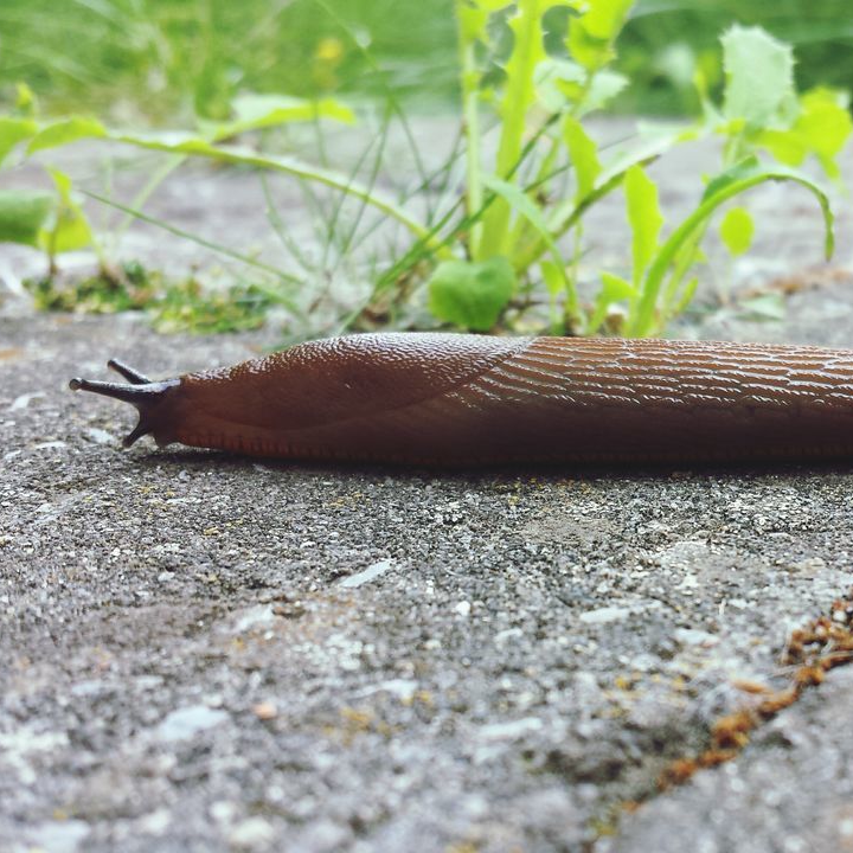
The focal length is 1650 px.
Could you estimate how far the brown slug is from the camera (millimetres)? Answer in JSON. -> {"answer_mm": 191}
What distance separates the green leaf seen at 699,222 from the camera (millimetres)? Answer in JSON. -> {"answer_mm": 216}
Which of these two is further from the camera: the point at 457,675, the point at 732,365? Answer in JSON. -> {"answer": "point at 732,365"}
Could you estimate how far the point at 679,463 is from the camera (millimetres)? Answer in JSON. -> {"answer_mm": 194}
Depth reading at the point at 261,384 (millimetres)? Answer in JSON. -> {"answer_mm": 198}
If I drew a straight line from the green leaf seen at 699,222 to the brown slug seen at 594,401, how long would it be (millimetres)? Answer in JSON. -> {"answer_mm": 36}
